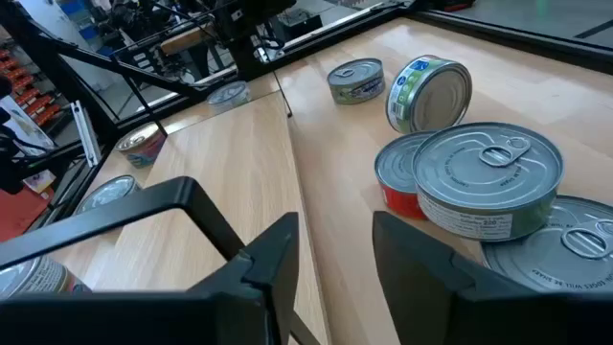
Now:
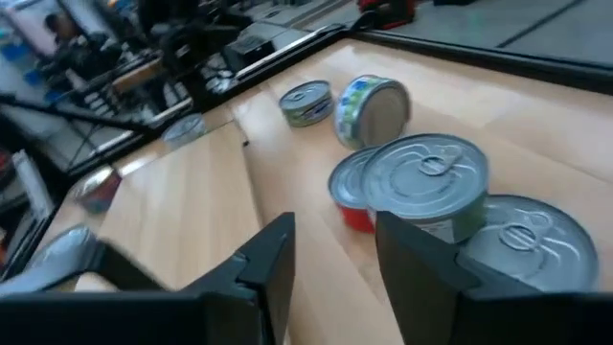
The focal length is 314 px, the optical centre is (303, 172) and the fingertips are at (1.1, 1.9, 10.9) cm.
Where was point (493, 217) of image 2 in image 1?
[557, 218]
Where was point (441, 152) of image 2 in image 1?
[506, 143]
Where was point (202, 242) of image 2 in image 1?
[245, 209]
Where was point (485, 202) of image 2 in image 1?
[552, 202]
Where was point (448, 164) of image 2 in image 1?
[514, 156]
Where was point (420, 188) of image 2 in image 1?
[479, 178]
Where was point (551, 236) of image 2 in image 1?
out of view
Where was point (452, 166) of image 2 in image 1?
[519, 159]
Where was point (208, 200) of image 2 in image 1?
[250, 167]
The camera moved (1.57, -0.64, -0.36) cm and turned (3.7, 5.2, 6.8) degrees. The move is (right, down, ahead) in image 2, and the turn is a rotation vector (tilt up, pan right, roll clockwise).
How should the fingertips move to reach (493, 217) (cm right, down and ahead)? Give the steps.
Same point in image 1: (557, 218)
Lens distortion: small
With the camera's turn undone = (557, 218) rotated by (-3.7, -5.2, -6.8) degrees = (519, 208)
Parallax in x = 519 - 493 = 26 px
Pixels from centre = 519 - 303 = 216 px
Depth = (focal length * move right - pixels from centre * move ahead) / parallax = (314 * 1.57 - 216 * (-0.36)) / 26 = (492.98 - (-77.76)) / 26 = 570.74 / 26 = 22.0 cm
Right of the camera ~ 13.5 cm
Down from the camera ~ 3.1 cm
From the fingertips = (right, down, depth) - fingertips = (13.5, 3.1, 22.0) - (1.1, 1.9, 10.9) = (12.4, 1.2, 11.1) cm
Between the fingers? no
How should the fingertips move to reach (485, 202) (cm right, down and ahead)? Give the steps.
Same point in image 1: (552, 202)
Lens distortion: small
With the camera's turn undone = (552, 202) rotated by (-3.7, -5.2, -6.8) degrees = (513, 194)
Parallax in x = 513 - 485 = 28 px
Pixels from centre = 513 - 303 = 210 px
Depth = (focal length * move right - pixels from centre * move ahead) / parallax = (314 * 1.57 - 210 * (-0.36)) / 28 = (492.98 - (-75.6)) / 28 = 568.58 / 28 = 20.3 cm
Right of the camera = (x - centre x) * depth / focal length = (485 - 303) * 20.3 / 314 = 11.8 cm
Down from the camera = (y - centre y) * depth / focal length = (202 - 172) * 20.3 / 314 = 1.9 cm
From the fingertips = (right, down, depth) - fingertips = (11.8, 1.9, 20.3) - (1.1, 1.9, 10.9) = (10.7, 0.0, 9.4) cm
Between the fingers? no
